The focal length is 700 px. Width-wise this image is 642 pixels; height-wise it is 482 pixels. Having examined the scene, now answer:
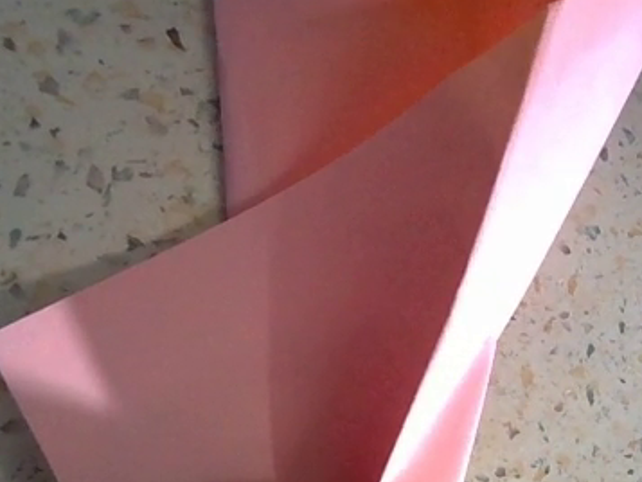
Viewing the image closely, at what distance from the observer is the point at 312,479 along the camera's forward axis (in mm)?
92

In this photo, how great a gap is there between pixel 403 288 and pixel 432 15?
0.154ft

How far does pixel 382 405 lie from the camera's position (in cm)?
9.3

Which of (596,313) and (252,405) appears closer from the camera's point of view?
(252,405)

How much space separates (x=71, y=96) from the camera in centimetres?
9.8

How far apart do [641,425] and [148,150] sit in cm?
9.8

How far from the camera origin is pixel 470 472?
10.6 centimetres

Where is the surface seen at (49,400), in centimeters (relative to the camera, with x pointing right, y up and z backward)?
(-3.3, -1.9, -8.4)

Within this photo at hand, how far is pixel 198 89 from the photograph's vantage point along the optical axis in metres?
0.11

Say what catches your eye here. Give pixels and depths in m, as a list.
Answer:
- sheet [317,315]: 0.097 m

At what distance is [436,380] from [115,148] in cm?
5.5

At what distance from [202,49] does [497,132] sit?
47 mm

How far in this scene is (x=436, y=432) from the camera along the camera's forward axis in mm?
102

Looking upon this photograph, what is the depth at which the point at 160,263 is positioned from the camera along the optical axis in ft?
0.31

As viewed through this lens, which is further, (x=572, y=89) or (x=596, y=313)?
(x=596, y=313)

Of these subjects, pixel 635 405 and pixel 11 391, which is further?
pixel 635 405

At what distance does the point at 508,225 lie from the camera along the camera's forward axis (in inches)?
3.83

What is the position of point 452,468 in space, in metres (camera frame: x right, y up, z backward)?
(0.020, -0.035, -0.104)
